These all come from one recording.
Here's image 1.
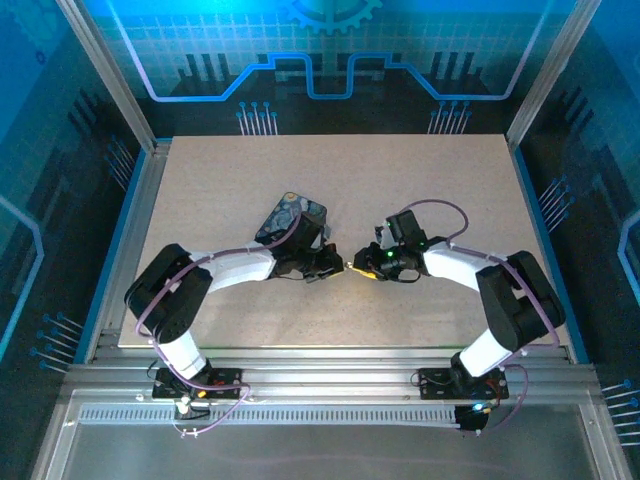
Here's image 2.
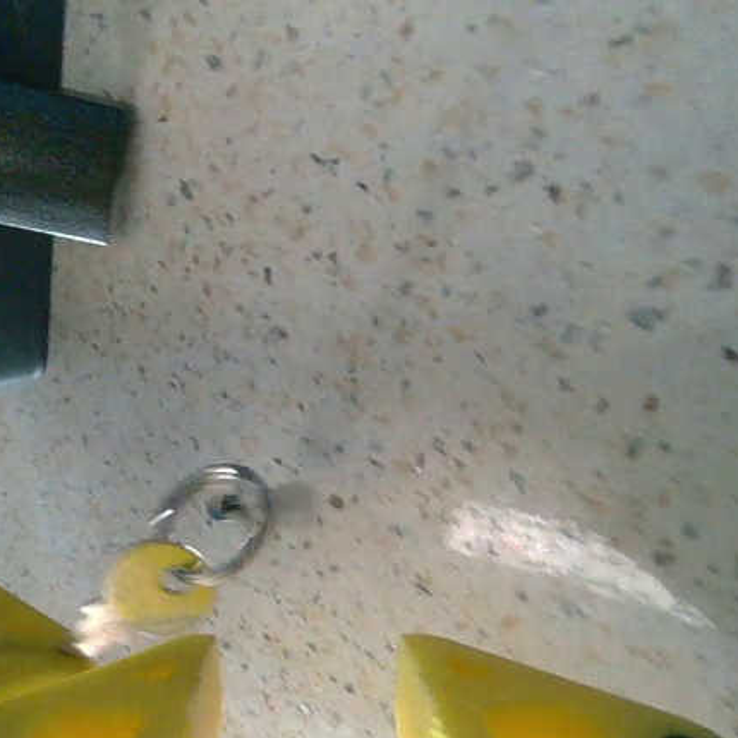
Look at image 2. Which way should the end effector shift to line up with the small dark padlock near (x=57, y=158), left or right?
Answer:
Left
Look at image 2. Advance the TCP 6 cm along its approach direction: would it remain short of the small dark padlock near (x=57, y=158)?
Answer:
Yep
